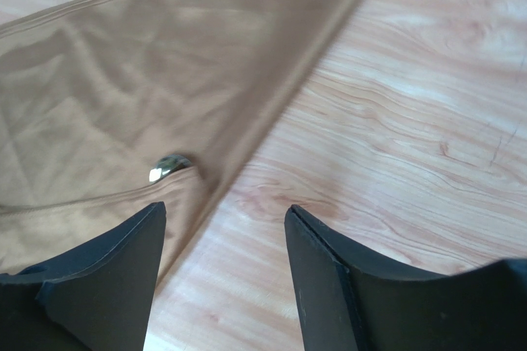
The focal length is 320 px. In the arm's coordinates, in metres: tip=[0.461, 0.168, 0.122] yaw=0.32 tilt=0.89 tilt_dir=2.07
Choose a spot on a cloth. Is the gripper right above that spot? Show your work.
Cloth: at (106, 84)
Going straight down, the gripper lands at: (252, 195)
Gap right in the picture ~ -0.125 m
Gap up in the picture ~ 0.093 m
Picture right, in the arm's axes = (cos(yaw), sin(yaw)) = (cos(0.32), sin(0.32)) = (0.949, 0.315)
Picture up, in the arm's axes = (-sin(yaw), cos(yaw)) = (-0.315, 0.949)
Move = gap right * picture right + gap up * picture up = -0.125 * (0.949, 0.315) + 0.093 * (-0.315, 0.949) = (-0.148, 0.049) m
New position = tip + move = (0.461, 0.168) + (-0.148, 0.049) = (0.313, 0.217) m
Length of the move = sqrt((-0.148)**2 + 0.049**2) = 0.156 m
Lined up (within 0.02 m)? 0.156 >= 0.02, so no
